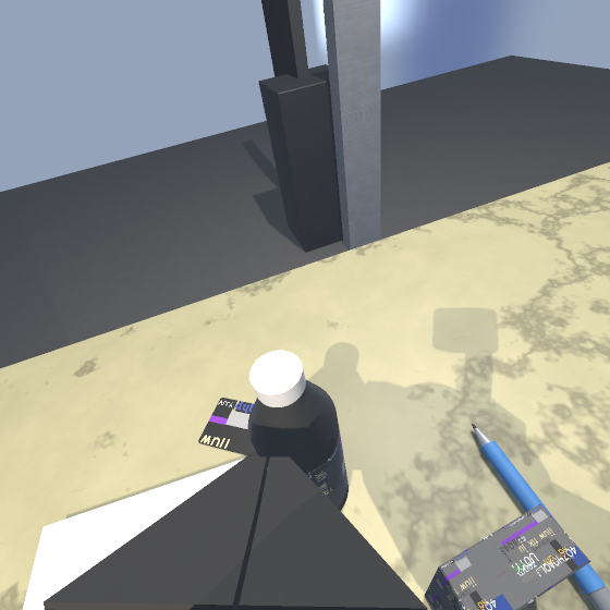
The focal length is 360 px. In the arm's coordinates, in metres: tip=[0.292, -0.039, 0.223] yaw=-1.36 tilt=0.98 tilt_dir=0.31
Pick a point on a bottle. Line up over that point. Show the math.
Bottle: pixel (297, 423)
Where the gripper would land if lowered straight down: (333, 594)
Error right in the picture ≈ -0.004 m
Error up in the picture ≈ 0.058 m
Picture right, in the arm's axes = (cos(yaw), sin(yaw)) = (cos(-1.36), sin(-1.36)) = (0.209, -0.978)
Picture up, in the arm's axes = (-sin(yaw), cos(yaw)) = (0.978, 0.209)
Move = error right × picture right + error up × picture up = -0.004 × (0.209, -0.978) + 0.058 × (0.978, 0.209) = (0.056, 0.016) m
Target = tip + move = (0.292, -0.039) + (0.056, 0.016) = (0.348, -0.023) m
Length of the move = √(0.056² + 0.016²) = 0.058 m
Lined up already (within 0.02 m)? 0.058 ≥ 0.02, so no
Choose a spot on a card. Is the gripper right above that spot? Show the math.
Card: pixel (230, 427)
Where the gripper would land if lowered straight down: (333, 594)
Error right in the picture ≈ -0.100 m
Error up in the picture ≈ 0.137 m
Picture right, in the arm's axes = (cos(yaw), sin(yaw)) = (cos(-1.36), sin(-1.36)) = (0.209, -0.978)
Picture up, in the arm's axes = (-sin(yaw), cos(yaw)) = (0.978, 0.209)
Move = error right × picture right + error up × picture up = -0.100 × (0.209, -0.978) + 0.137 × (0.978, 0.209) = (0.113, 0.126) m
Target = tip + move = (0.292, -0.039) + (0.113, 0.126) = (0.405, 0.087) m
Length of the move = √(0.113² + 0.126²) = 0.169 m
Lined up (within 0.02 m)? 0.169 ≥ 0.02, so no
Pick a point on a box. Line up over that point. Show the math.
Box: pixel (508, 566)
Where the gripper would land if lowered straight down: (333, 594)
Error right in the picture ≈ 0.099 m
Error up in the picture ≈ -0.003 m
Picture right, in the arm's axes = (cos(yaw), sin(yaw)) = (cos(-1.36), sin(-1.36)) = (0.209, -0.978)
Picture up, in the arm's axes = (-sin(yaw), cos(yaw)) = (0.978, 0.209)
Move = error right × picture right + error up × picture up = 0.099 × (0.209, -0.978) + (-0.003) × (0.978, 0.209) = (0.018, -0.097) m
Target = tip + move = (0.292, -0.039) + (0.018, -0.097) = (0.310, -0.136) m
Length of the move = √(0.018² + (-0.097)²) = 0.099 m
Lined up already (within 0.02 m)? 0.099 ≥ 0.02, so no
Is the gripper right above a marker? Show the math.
Marker: pixel (531, 500)
Where the gripper would land if lowered straight down: (333, 594)
Error right in the picture ≈ 0.156 m
Error up in the picture ≈ 0.052 m
Picture right, in the arm's axes = (cos(yaw), sin(yaw)) = (cos(-1.36), sin(-1.36)) = (0.209, -0.978)
Picture up, in the arm's axes = (-sin(yaw), cos(yaw)) = (0.978, 0.209)
Move = error right × picture right + error up × picture up = 0.156 × (0.209, -0.978) + 0.052 × (0.978, 0.209) = (0.083, -0.142) m
Target = tip + move = (0.292, -0.039) + (0.083, -0.142) = (0.375, -0.181) m
Length of the move = √(0.083² + (-0.142)²) = 0.164 m
Lined up (within 0.02 m)? 0.164 ≥ 0.02, so no
